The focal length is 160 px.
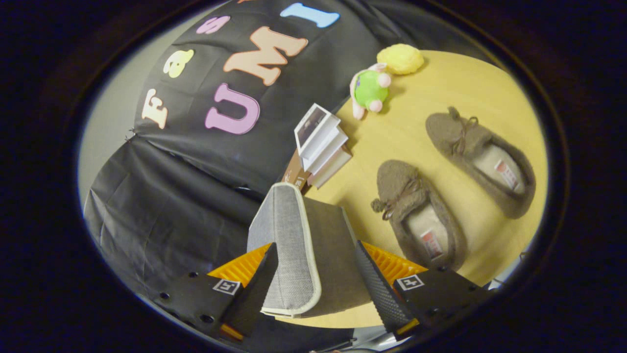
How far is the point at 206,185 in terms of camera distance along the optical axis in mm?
829

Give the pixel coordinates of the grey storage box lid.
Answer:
(299, 245)

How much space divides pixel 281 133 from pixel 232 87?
42.0 cm

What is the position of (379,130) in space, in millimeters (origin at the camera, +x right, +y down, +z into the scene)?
(170, -162, 387)

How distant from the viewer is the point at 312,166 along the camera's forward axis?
1.605ft

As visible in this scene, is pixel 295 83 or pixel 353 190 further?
pixel 295 83

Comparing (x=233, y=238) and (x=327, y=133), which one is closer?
(x=327, y=133)

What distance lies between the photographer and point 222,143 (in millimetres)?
816

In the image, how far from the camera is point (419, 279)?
0.06 m

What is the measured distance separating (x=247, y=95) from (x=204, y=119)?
1.017ft

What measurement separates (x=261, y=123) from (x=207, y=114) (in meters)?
0.34

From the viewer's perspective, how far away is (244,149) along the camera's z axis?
2.853ft

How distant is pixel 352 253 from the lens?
0.839ft

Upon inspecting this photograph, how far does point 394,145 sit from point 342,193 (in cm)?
19.2

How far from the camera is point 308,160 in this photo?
1.590 feet

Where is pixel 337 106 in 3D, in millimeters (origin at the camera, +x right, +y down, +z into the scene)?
(109, -465, 757)

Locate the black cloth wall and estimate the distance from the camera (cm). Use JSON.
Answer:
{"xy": [196, 196], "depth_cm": 75.4}

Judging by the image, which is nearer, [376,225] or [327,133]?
[376,225]

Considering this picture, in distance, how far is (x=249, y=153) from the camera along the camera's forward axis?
89.2cm
